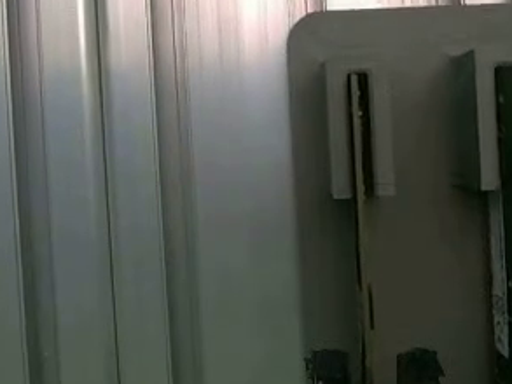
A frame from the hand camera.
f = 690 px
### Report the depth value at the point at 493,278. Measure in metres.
It's roughly 0.180 metres from the lens.

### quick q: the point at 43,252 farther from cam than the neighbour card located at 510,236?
Yes

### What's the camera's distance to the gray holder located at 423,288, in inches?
Roughly 7.4 inches from the viewpoint.

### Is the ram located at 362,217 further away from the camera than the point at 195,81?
No

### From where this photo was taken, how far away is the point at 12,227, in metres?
That's 0.201 metres.

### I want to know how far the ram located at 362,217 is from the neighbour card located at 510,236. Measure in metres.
It comes to 0.037 metres.

